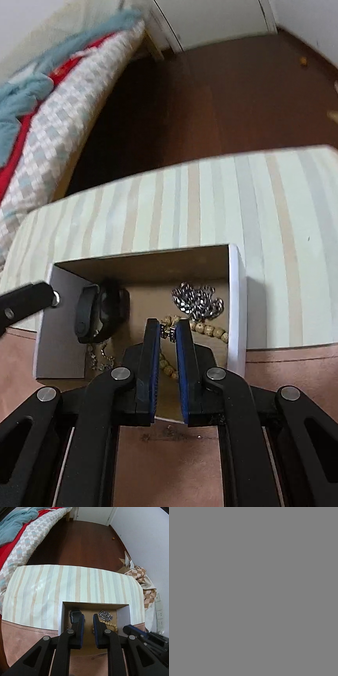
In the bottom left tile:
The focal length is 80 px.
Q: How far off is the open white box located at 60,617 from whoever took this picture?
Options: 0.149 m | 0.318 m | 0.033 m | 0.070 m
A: 0.149 m
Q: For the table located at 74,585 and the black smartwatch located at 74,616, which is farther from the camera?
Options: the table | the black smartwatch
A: the table
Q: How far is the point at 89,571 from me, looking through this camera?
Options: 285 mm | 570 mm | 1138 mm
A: 285 mm
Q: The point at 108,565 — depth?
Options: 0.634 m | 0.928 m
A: 0.928 m
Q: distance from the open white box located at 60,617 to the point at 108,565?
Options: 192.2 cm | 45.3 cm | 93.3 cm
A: 93.3 cm
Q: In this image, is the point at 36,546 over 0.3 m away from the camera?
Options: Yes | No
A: Yes
